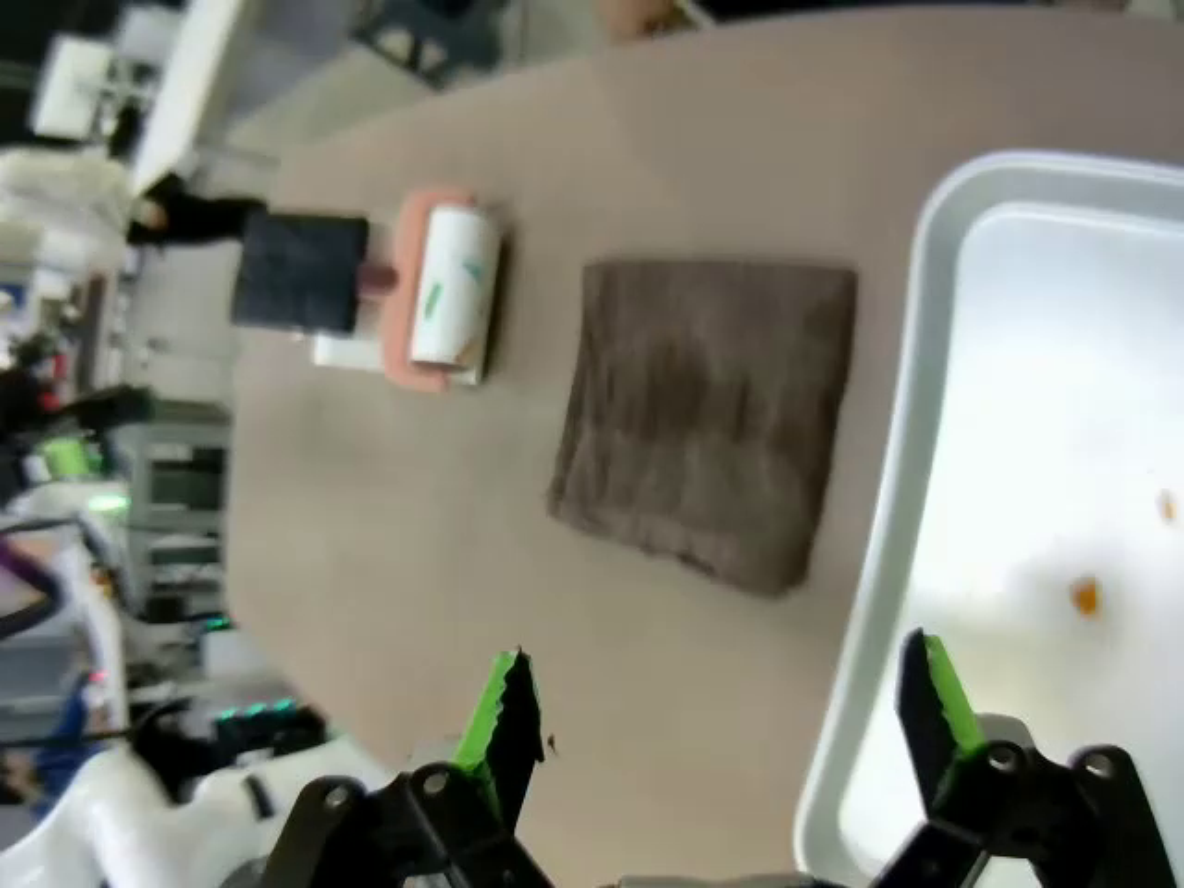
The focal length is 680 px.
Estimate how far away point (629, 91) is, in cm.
38.7
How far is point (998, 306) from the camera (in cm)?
25.3
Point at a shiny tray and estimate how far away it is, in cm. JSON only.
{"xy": [1036, 465], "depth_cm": 24.2}
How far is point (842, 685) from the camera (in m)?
0.27
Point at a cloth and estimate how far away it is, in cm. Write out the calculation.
Location: (713, 417)
Opposite edges: (677, 560), (727, 259)
Apparent size = √((727 − 677)² + (560 − 259)²) = 305 px
Physical size ≈ 15.8 cm
Distance from the camera = focal length × physical size / apparent size = 680 × 15.8 / 305 = 35.2 cm
